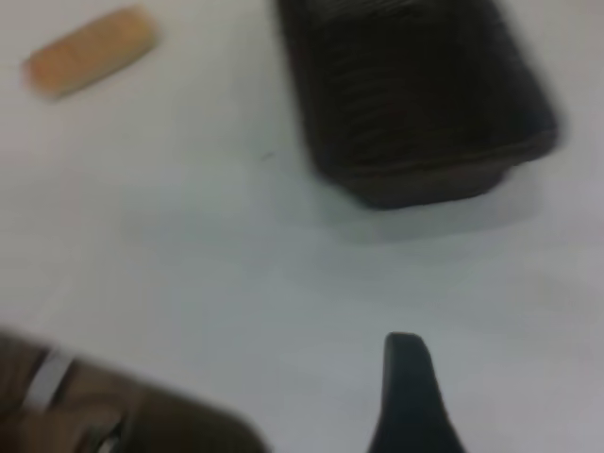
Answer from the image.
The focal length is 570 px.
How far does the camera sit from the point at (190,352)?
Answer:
46.7 centimetres
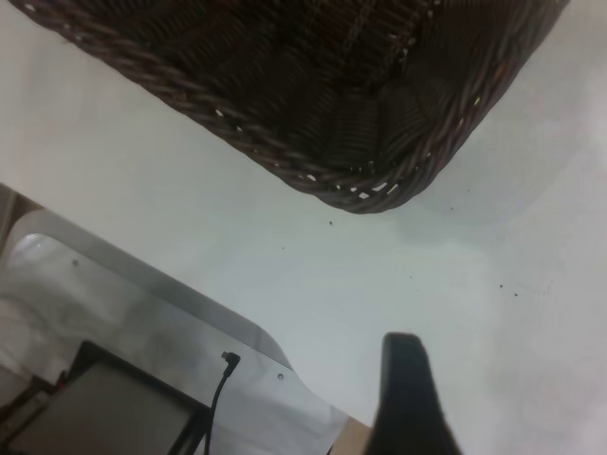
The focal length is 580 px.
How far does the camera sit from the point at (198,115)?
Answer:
24.3 centimetres
